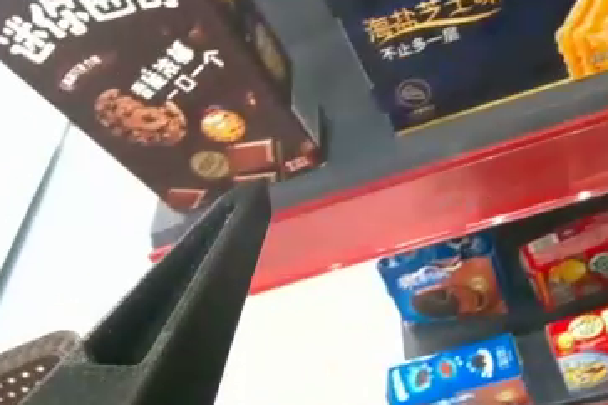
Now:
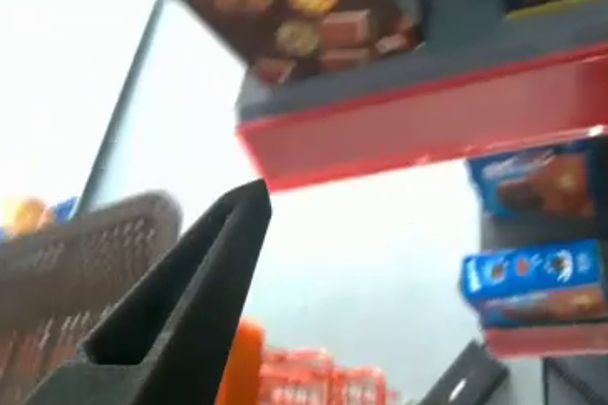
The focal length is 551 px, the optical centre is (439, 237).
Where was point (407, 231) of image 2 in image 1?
[330, 357]
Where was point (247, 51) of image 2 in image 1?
[158, 183]
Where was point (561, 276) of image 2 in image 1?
[484, 373]
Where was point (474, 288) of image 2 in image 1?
[402, 398]
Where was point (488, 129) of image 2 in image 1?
[399, 230]
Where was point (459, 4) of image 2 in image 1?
[357, 126]
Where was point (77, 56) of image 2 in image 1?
out of view
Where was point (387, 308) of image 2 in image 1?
out of view
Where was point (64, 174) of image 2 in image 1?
out of view
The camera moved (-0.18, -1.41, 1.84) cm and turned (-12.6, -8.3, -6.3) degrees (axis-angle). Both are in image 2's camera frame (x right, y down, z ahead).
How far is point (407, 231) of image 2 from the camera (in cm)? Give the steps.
In image 1: (330, 357)
Lens distortion: small
With the camera's turn undone = (330, 357) rotated by (12.6, 8.3, 6.3) degrees = (407, 225)
Shift in y = 225 - 231 = -6 px, too small to triangulate
Depth by eye ~ 130.9 cm
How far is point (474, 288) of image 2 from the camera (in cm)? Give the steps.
In image 1: (402, 398)
Lens distortion: small
With the camera's turn undone = (402, 398) rotated by (12.6, 8.3, 6.3) degrees = (472, 272)
Shift in y = 272 - 288 = -16 px
Pixels from centre = 272 - 237 = 35 px
Depth = (focal length * move down - pixels from centre * move ahead) / shift = (551 * (-1.41) - 35 * 1.84) / (-16) = (-776.91 - 64.4) / (-16) = -841.31 / (-16) = 52.6 cm
